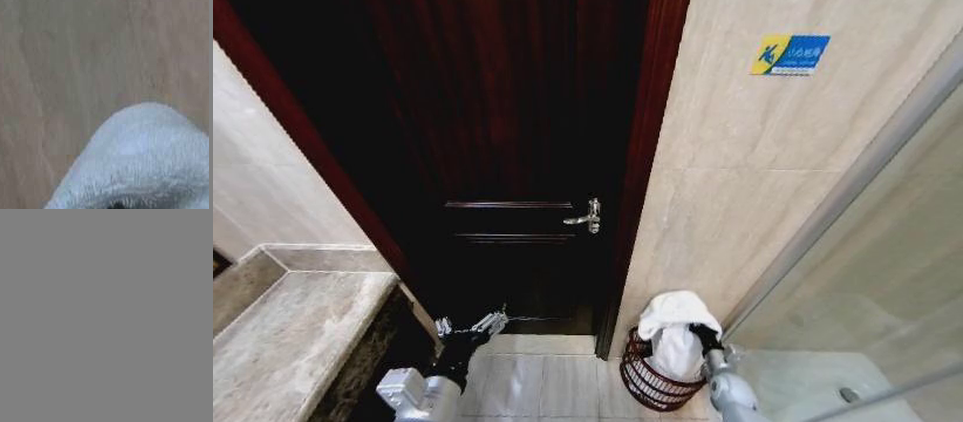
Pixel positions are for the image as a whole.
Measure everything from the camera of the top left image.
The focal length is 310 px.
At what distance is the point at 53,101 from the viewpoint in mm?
394

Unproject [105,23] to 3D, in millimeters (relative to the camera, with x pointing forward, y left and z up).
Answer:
(374, -3, 74)

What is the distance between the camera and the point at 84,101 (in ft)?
1.28

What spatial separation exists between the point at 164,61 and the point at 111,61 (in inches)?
2.60

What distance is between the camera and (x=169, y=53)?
1.231 feet

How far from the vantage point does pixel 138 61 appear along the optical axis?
379 mm

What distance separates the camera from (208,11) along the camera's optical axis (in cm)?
36.1

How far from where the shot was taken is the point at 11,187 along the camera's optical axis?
1.372 ft

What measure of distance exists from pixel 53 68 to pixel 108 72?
0.221ft

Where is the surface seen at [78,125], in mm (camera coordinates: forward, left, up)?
(396, 30, -19)

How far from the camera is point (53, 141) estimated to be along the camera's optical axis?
1.317 ft

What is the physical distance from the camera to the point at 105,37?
1.235 feet

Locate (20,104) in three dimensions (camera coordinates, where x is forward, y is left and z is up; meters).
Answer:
(0.399, 0.101, 0.001)

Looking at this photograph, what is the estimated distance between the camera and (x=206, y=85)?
1.244 feet
